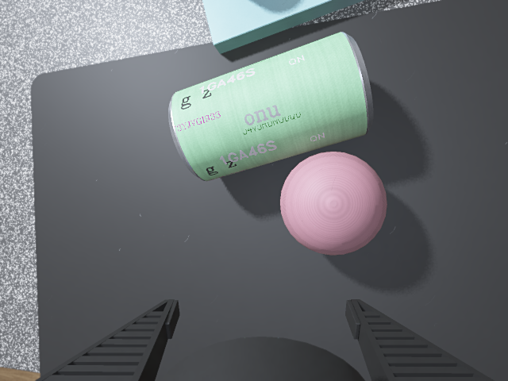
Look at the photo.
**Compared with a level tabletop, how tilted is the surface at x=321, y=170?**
About 37°

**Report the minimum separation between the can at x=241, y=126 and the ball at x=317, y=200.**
About 0.004 m

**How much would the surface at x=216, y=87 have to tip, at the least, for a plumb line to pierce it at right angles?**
About 31°

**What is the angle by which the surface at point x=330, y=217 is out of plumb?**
About 79°

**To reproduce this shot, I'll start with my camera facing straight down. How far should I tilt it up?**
About 13°

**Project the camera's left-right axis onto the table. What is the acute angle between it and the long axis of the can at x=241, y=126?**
About 15°

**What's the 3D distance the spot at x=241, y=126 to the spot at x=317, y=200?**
About 0.063 m

